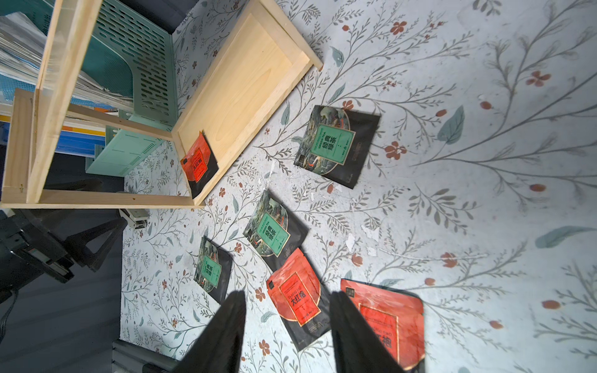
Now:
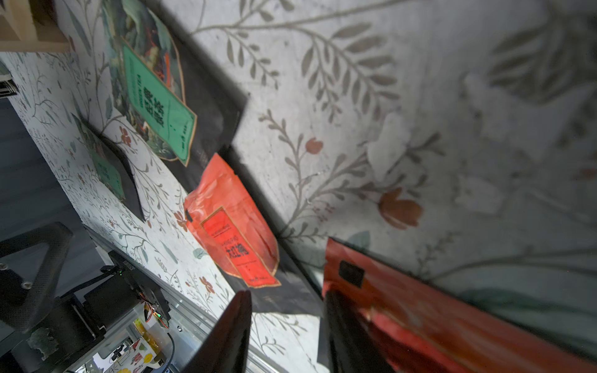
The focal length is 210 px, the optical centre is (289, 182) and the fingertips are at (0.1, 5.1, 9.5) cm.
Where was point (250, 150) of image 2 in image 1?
[309, 247]
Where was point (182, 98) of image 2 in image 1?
[285, 229]
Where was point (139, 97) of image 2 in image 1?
[264, 229]
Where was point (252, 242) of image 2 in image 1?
[308, 288]
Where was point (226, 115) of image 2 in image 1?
[302, 234]
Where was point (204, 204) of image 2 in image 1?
[285, 273]
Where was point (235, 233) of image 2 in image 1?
[300, 285]
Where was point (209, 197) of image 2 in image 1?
[289, 269]
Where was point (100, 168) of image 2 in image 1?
[206, 267]
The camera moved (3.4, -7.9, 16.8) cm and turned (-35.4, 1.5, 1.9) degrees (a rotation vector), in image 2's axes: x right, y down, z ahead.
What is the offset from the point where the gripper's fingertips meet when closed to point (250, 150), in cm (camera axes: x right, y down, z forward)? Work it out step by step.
Same point in image 1: (309, 247)
Lens distortion: small
Without the rotation = (309, 247) rotated by (35.4, -1.5, -1.9) degrees = (303, 112)
Shift in x = 303 - 250 = 53 px
Pixels from centre = 303 - 289 = 14 px
Depth = (focal length · move right - pixels from centre · move ahead) / shift = (210 · 3.4 - 14 · 16.8) / 53 = (714 - 235.2) / 53 = 478.8 / 53 = 9.0 cm
Right of the camera = (x - centre x) · depth / focal length = (250 - 289) · 9.0 / 210 = -1.7 cm
Down from the camera = (y - centre y) · depth / focal length = (150 - 182) · 9.0 / 210 = -1.4 cm
Offset = (right, down, depth) - fingertips = (-1.7, -1.4, 9.0) - (0.1, 5.1, 9.5) = (-1.8, -6.5, -0.5) cm
Would the fingertips close on that exact spot? no
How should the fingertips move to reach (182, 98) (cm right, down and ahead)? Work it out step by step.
Same point in image 1: (285, 229)
Lens distortion: small
Without the rotation = (285, 229) rotated by (35.4, -1.5, -1.9) degrees = (278, 94)
Shift in x = 278 - 182 = 96 px
Pixels from centre = 278 - 289 = -11 px
Depth = (focal length · move right - pixels from centre · move ahead) / shift = (210 · 3.4 - (-11) · 16.8) / 96 = (714 - (-184.8)) / 96 = 898.8 / 96 = 9.4 cm
Right of the camera ≈ -4.8 cm
Down from the camera ≈ -3.5 cm
Offset = (right, down, depth) - fingertips = (-4.8, -3.5, 9.4) - (0.1, 5.1, 9.5) = (-4.9, -8.6, -0.1) cm
Would the fingertips close on that exact spot? no
